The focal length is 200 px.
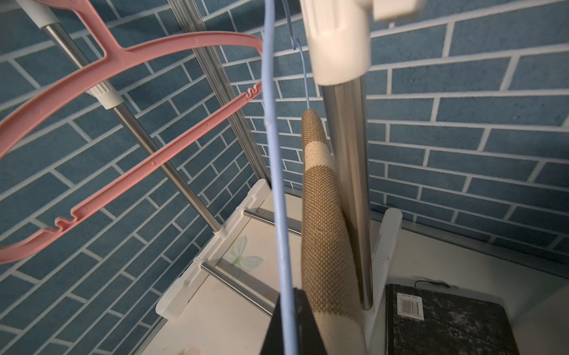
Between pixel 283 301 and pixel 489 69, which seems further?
pixel 489 69

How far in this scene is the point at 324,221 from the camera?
15.2 centimetres

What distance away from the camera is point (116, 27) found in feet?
1.022

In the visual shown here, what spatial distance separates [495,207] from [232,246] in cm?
54.6

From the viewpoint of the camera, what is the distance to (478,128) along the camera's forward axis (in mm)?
281

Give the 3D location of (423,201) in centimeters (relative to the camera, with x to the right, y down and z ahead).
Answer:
(27.9, 3.4, 40.9)

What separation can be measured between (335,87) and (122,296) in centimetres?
54.8

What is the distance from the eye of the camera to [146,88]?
0.360 meters

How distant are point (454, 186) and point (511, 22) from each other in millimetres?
230

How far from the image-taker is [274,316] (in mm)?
76

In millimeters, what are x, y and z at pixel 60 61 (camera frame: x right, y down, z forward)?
(-315, -159, 278)

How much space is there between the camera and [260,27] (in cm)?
35.1

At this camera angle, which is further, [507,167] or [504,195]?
[504,195]

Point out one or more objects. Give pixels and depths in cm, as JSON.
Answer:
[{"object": "black notebook", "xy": [447, 323], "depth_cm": 29.5}]

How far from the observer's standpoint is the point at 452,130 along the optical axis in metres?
0.297

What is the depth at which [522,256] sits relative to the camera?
350mm

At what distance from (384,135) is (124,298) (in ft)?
1.967

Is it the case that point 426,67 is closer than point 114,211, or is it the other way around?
point 426,67
